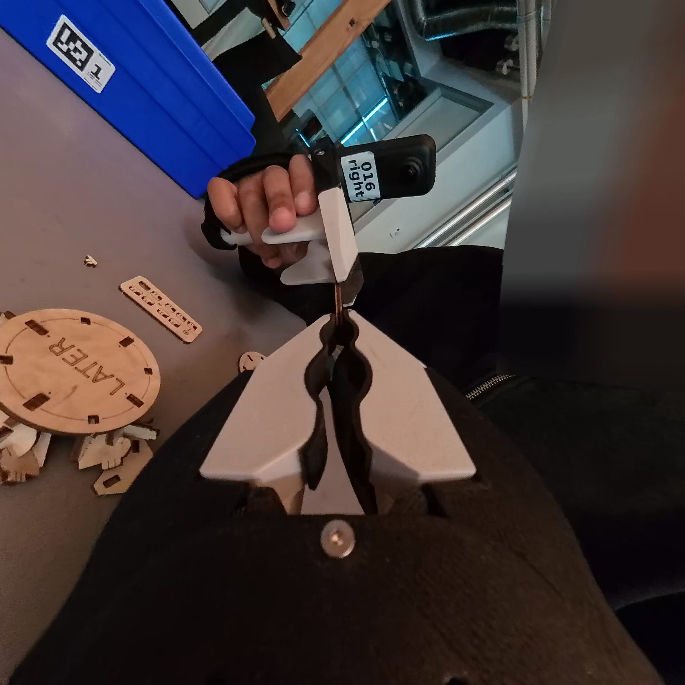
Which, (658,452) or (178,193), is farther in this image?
(178,193)

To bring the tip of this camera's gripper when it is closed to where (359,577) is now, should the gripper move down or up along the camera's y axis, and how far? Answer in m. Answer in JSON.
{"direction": "down", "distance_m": 0.052}

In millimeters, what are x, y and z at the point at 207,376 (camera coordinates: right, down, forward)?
(-94, 24, 199)

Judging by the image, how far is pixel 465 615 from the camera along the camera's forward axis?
0.042 meters

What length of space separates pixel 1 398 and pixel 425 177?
11.24 inches

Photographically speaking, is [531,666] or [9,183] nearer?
[531,666]

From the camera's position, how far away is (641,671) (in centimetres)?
4.0

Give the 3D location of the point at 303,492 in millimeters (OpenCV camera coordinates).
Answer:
(-26, 101, 193)

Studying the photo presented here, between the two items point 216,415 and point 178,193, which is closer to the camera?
point 216,415

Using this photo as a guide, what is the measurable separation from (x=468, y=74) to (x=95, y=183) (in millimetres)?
4209

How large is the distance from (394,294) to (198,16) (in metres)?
6.730

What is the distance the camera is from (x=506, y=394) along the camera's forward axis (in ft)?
0.836

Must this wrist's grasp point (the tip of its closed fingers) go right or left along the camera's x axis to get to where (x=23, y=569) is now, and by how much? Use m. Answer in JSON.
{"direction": "left", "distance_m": 0.100}

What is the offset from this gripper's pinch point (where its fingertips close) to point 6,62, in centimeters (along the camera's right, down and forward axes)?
(-25.4, -19.7, 6.5)

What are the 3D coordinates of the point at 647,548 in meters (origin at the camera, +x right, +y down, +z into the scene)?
(0.195, 0.132, 0.184)

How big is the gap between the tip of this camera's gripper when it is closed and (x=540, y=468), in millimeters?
200

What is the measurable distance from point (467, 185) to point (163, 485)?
3.564 metres

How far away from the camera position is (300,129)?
14.654 ft

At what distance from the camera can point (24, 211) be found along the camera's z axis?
16.0cm

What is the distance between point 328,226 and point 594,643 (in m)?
0.172

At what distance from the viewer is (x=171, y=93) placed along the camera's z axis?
0.907 ft

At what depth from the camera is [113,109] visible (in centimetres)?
28.0

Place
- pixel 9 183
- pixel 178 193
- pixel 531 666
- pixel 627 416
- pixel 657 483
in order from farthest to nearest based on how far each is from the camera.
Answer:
1. pixel 178 193
2. pixel 627 416
3. pixel 657 483
4. pixel 9 183
5. pixel 531 666

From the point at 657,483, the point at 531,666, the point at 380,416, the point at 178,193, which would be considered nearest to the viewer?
the point at 531,666

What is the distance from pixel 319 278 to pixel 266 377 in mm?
122

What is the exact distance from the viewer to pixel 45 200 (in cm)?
17.5

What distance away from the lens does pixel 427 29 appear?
2966mm
